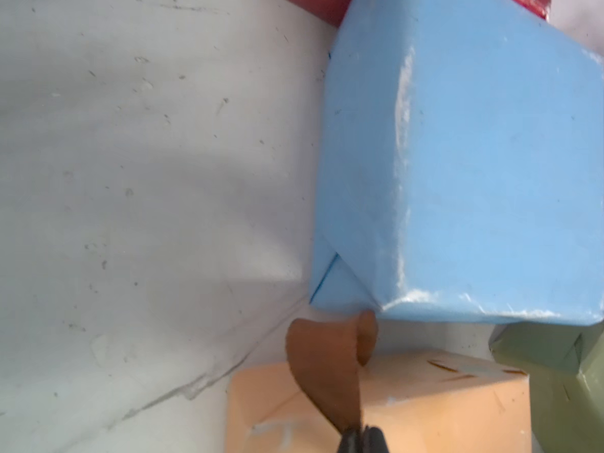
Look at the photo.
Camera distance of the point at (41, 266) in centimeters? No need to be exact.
16

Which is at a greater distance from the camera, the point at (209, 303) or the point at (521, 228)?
point at (209, 303)

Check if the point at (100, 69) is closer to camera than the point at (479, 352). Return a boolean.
true

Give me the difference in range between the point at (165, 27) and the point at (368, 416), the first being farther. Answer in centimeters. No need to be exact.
6

